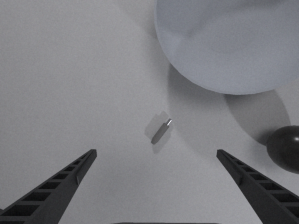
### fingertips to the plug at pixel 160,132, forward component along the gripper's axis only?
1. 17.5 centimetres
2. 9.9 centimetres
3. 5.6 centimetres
2

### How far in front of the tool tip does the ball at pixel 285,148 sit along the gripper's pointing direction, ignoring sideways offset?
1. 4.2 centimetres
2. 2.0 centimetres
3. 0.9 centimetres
1

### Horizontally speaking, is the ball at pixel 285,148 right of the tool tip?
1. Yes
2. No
1

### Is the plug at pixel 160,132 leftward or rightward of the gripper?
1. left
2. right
2

